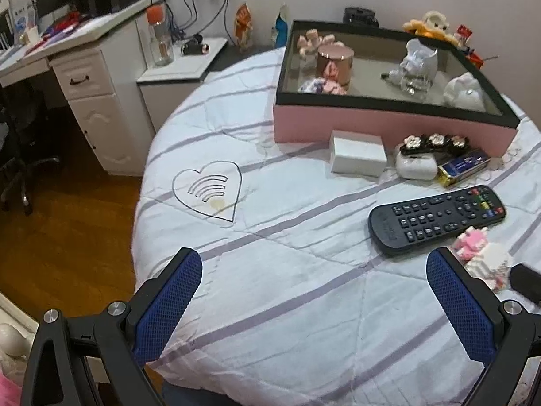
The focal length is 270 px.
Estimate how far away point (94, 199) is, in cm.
100.2
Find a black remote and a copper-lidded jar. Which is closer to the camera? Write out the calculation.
Black remote: pixel (403, 226), depth: about 20.1 cm
Copper-lidded jar: pixel (334, 60), depth: about 30.6 cm
Depths: 20.1 < 30.6
Closer: black remote
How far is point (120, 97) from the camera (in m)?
0.807
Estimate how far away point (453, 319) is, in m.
0.078
